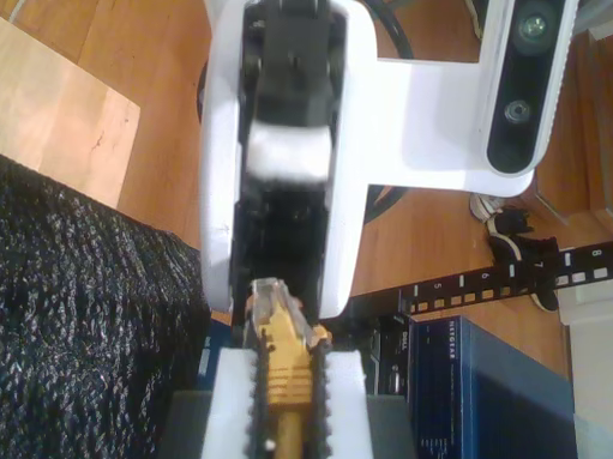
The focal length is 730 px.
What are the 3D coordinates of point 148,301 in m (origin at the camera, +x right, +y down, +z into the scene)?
(-0.136, 0.062, 0.627)

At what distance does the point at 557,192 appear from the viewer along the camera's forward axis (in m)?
3.001

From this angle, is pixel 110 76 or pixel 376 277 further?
pixel 376 277

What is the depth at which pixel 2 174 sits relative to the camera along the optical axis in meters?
0.549

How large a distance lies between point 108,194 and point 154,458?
261 mm

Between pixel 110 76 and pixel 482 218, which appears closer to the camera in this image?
pixel 110 76

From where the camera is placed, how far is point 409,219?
2.430 meters

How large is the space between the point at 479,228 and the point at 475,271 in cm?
228.3

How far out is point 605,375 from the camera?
110.06 inches

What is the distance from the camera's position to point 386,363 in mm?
598

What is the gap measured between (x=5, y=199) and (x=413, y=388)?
342 mm

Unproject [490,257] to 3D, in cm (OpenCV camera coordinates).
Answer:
(70.5, 10.6, 282.8)

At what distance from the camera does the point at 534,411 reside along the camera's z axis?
641 mm

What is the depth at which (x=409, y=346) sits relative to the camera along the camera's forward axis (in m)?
0.593

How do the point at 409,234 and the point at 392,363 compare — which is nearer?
the point at 392,363

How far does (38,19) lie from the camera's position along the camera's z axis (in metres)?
1.530

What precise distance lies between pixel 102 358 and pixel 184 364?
0.275 feet

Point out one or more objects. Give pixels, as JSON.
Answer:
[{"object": "clear plug", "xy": [268, 301]}, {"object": "yellow-orange cable", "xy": [287, 403]}]
